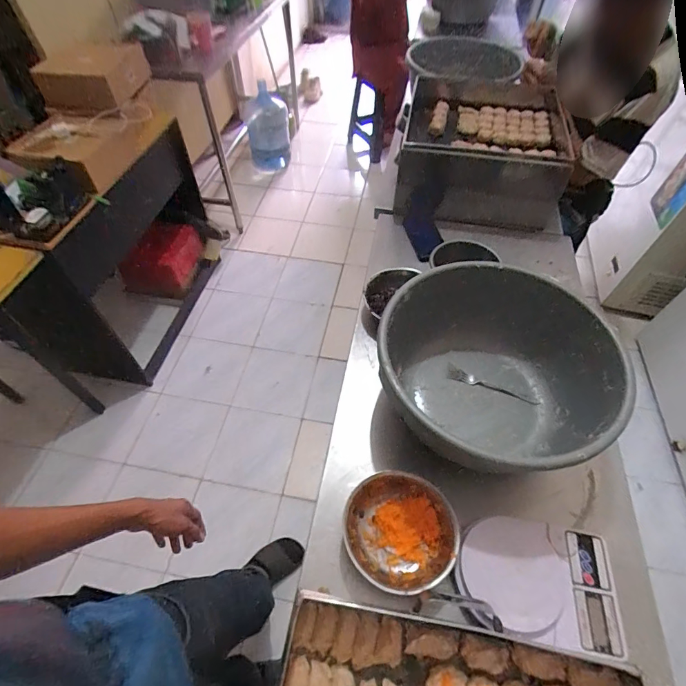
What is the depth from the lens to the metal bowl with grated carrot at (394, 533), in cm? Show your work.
Edges: (399, 471), (399, 596)
Actual size across the line of sight ≈ 18.4 cm
Size in the image = 596 - 471 = 125 px
Focal length ≈ 400 px
Depth = focal length * actual size / size in the image = 400 * 18.4 / 125 = 58.9 cm
